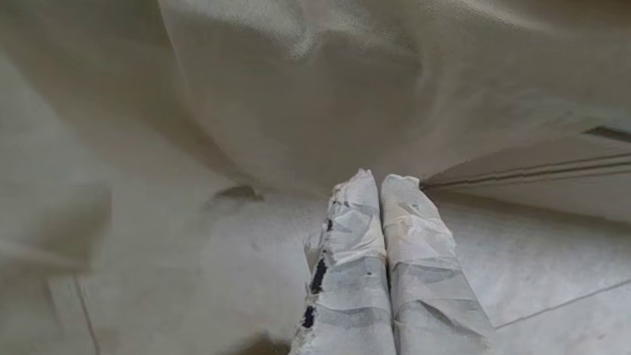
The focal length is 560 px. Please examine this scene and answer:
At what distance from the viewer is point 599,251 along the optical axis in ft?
2.426

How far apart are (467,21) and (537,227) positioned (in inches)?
22.88

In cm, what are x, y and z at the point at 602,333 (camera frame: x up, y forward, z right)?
(-21.5, 73.7, 39.5)

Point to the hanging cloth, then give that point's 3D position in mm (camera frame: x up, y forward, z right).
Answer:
[314, 58], at (47, 231, 0)

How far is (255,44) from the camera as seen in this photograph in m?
0.227

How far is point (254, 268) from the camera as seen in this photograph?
66.3cm

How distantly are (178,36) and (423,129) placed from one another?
0.413ft

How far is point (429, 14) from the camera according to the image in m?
0.210

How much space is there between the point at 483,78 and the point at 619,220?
23.43 inches

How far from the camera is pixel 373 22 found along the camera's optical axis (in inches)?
8.51

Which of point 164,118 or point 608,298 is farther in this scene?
point 608,298

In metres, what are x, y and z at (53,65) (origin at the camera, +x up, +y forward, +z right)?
(0.049, 0.254, -0.115)

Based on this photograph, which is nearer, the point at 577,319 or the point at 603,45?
the point at 603,45

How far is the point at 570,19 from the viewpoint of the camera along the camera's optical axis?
0.210 m

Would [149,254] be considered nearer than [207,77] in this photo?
No

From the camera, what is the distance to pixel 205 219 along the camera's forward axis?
65.8 cm

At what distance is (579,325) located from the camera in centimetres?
73.1

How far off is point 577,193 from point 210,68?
15.37 inches
